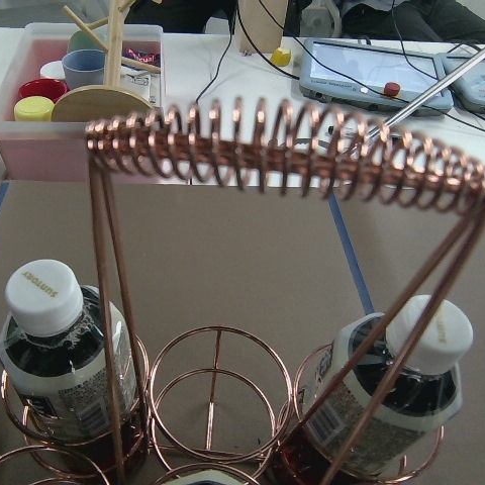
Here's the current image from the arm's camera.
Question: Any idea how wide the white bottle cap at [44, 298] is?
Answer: 0.029 meters

